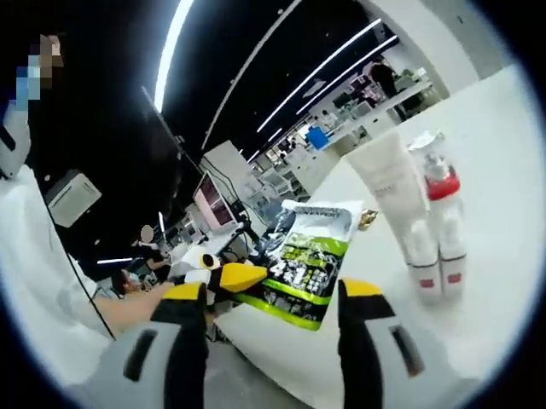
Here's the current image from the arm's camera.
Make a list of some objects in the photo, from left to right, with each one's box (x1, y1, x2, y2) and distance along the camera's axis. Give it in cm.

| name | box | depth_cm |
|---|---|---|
| computer monitor | [194, 172, 235, 232] | 73.4 |
| office chair | [260, 168, 293, 197] | 375.6 |
| blue box | [306, 127, 328, 150] | 282.7 |
| computer monitor | [333, 92, 351, 109] | 415.5 |
| white squeeze tube | [346, 131, 428, 263] | 13.3 |
| computer monitor | [350, 75, 371, 91] | 337.5 |
| gold foil wrapper | [358, 210, 379, 231] | 37.5 |

